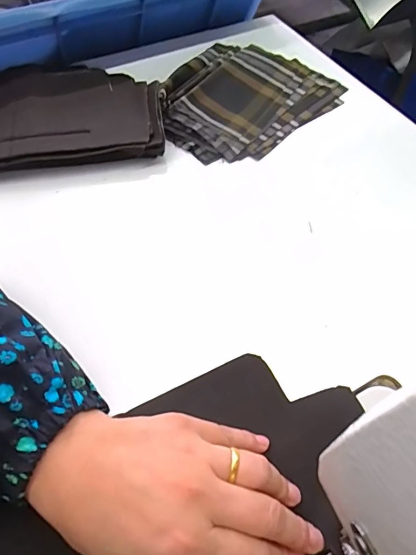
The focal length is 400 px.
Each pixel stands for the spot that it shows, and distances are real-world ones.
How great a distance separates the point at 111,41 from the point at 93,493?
557mm

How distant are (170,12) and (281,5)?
4.916 feet

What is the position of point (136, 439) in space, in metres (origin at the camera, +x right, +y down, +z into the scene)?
(-0.041, 0.093, 0.230)

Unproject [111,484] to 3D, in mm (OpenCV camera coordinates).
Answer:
(-51, 109, 211)

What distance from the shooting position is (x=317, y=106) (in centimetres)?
48.8

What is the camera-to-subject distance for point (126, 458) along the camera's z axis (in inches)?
8.68

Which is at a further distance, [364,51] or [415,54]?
[364,51]

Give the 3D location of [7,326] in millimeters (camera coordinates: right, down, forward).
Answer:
(-123, 30, 247)

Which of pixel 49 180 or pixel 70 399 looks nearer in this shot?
pixel 70 399

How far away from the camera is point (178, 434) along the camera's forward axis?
0.759 feet

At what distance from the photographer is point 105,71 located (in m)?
0.518

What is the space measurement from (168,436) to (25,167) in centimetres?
31.7

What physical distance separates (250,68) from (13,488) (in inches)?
19.48

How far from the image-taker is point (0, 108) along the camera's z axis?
45.4 cm

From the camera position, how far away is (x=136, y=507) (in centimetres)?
20.4

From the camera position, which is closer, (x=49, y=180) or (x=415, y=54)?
(x=49, y=180)

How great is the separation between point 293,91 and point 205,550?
0.484m

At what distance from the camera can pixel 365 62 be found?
1.174 m

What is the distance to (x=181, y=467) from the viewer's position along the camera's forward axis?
213mm

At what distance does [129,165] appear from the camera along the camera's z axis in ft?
1.385

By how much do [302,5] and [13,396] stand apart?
6.655 ft

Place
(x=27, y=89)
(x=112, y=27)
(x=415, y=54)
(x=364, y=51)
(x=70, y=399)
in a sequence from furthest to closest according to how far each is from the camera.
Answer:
(x=364, y=51), (x=415, y=54), (x=112, y=27), (x=27, y=89), (x=70, y=399)

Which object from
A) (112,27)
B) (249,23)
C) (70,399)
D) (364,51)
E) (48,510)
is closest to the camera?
(48,510)
